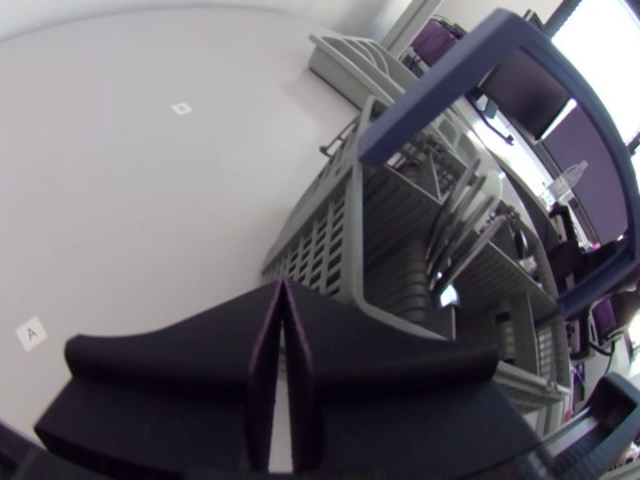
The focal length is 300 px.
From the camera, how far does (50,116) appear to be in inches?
6.37

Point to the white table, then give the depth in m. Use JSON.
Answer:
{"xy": [70, 174], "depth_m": 0.157}

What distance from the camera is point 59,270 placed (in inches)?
5.08

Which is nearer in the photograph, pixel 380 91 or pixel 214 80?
pixel 214 80

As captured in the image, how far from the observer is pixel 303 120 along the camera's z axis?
0.336 meters

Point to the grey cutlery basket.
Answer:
(323, 247)

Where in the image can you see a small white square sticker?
[34,331]

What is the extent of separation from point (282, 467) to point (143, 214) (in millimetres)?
186

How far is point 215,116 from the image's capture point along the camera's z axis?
264 millimetres

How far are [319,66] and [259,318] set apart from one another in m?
0.452

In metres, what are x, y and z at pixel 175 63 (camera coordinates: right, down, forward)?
(-0.163, -0.204, 0.277)

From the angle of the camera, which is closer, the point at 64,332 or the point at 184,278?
the point at 64,332

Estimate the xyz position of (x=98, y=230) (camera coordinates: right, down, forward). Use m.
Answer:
(-0.141, -0.004, 0.155)

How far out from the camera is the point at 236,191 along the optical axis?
0.232m

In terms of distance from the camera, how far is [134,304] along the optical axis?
149 millimetres

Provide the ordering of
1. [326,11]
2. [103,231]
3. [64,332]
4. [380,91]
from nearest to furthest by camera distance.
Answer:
[64,332]
[103,231]
[380,91]
[326,11]

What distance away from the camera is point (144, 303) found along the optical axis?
0.503 ft

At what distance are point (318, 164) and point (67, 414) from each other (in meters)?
0.298

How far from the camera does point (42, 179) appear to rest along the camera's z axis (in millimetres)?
142

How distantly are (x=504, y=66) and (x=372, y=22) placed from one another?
1.901 feet
